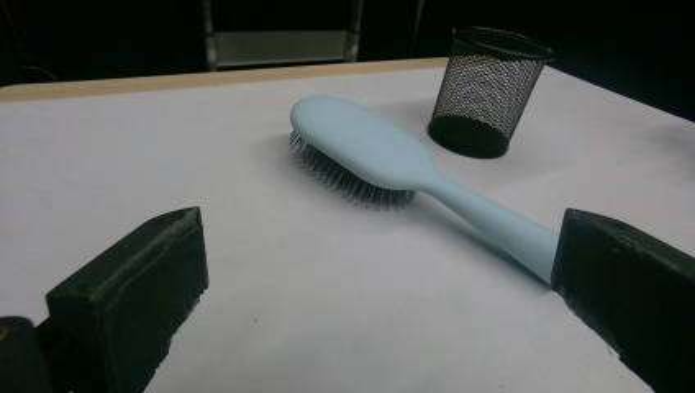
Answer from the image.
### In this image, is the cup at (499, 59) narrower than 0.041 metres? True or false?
False

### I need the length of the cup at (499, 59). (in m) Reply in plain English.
The overall length of the cup at (499, 59) works out to 0.125 metres.

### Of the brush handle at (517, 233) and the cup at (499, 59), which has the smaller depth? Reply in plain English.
The nearer to the camera, of the brush handle at (517, 233) and the cup at (499, 59), is the brush handle.

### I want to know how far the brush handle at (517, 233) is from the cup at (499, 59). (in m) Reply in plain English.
The real-world distance between the brush handle at (517, 233) and the cup at (499, 59) is approximately 0.149 metres.

